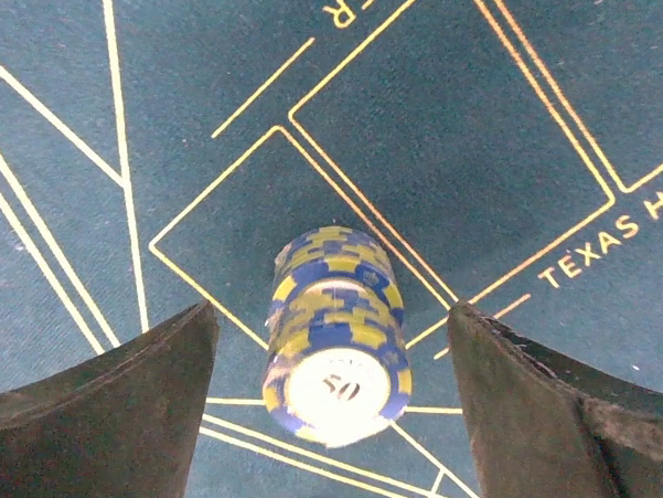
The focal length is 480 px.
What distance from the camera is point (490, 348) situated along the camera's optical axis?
0.108 m

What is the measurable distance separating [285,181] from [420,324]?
70 millimetres

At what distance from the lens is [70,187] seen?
149mm

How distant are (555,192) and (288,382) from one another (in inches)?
3.96

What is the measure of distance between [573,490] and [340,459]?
5.50 inches

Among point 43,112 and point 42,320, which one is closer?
point 43,112

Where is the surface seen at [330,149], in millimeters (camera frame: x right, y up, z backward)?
(0, 30, -144)

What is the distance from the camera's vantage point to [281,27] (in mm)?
130

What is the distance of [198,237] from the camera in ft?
0.512

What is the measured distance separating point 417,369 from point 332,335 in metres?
0.070

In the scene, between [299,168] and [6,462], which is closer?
[6,462]

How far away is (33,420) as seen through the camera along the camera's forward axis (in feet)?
0.201

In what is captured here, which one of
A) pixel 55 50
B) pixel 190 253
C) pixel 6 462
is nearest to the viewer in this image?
pixel 6 462

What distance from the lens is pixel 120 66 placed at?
0.134 m

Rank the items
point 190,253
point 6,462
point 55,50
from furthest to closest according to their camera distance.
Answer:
point 190,253
point 55,50
point 6,462

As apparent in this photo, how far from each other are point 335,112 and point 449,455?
146mm

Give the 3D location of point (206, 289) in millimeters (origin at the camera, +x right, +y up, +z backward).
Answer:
(-43, -14, -164)

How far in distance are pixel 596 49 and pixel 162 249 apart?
144 mm

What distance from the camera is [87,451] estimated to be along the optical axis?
0.241ft

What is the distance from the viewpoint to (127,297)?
0.165m

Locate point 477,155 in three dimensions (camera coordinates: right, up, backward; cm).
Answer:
(4.4, 2.9, -14.5)

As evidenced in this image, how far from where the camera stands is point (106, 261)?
15.9 centimetres

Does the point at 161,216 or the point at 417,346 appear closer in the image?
the point at 161,216
